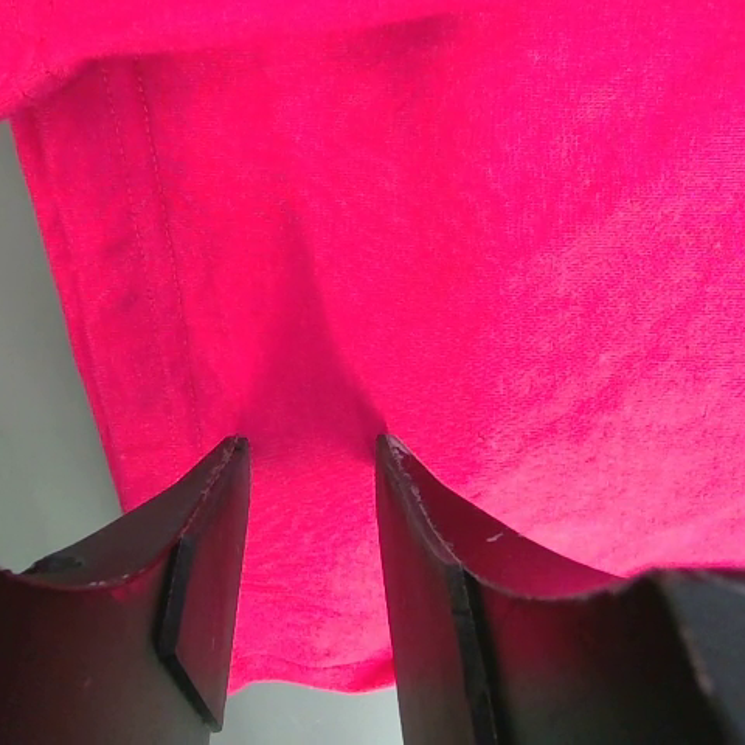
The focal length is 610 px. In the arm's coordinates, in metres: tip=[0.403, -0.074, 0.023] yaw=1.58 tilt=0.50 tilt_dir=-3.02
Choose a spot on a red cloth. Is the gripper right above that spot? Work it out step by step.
Red cloth: at (486, 232)
Where the gripper would land: (310, 445)
Offset right in the image ≈ 0.037 m
Offset up in the image ≈ 0.054 m
Image right, in the arm's axes = (cos(yaw), sin(yaw)) = (cos(1.58), sin(1.58)) = (-0.009, 1.000)
Image up, in the arm's axes = (-sin(yaw), cos(yaw)) = (-1.000, -0.009)
Move = offset right * image right + offset up * image up = 0.037 * (-0.009, 1.000) + 0.054 * (-1.000, -0.009) = (-0.054, 0.037) m
New position = tip + move = (0.403, -0.074) + (-0.054, 0.037) = (0.349, -0.037) m
Distance to move = sqrt((-0.054)^2 + 0.037^2) = 0.065 m
Lined up (within 0.02 m)? 0.065 >= 0.02, so no
